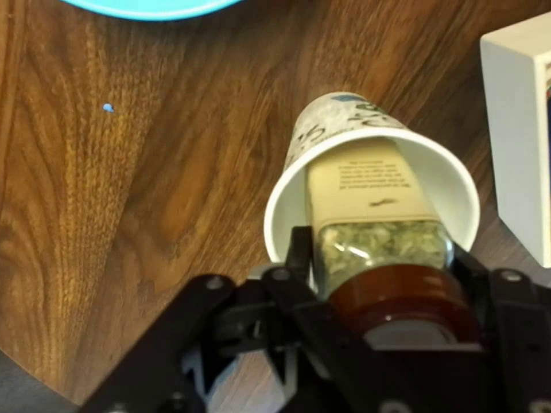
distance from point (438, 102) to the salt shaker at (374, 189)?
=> 0.133 metres.
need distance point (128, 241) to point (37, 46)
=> 0.137 metres.
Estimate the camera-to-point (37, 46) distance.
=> 0.242 metres.
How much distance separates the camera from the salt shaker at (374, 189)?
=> 0.163 metres.
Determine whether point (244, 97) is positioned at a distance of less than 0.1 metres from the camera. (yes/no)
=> No.
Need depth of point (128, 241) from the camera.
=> 0.310 metres.
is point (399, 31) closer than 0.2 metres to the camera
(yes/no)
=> No.
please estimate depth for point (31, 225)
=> 0.302 metres.
